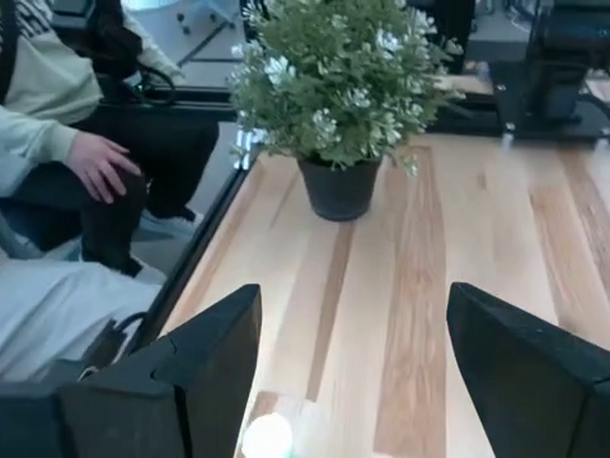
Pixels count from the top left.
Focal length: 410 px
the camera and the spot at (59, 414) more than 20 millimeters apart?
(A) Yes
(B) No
(A)

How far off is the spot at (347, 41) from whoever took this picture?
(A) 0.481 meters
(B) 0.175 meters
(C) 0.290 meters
(C)

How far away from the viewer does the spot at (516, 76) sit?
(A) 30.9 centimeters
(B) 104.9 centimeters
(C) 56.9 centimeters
(C)

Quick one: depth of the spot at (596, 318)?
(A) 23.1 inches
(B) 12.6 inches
(B)

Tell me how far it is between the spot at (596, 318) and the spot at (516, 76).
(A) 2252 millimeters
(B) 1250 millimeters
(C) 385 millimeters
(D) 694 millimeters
(C)

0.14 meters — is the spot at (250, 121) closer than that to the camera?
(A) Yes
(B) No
(B)

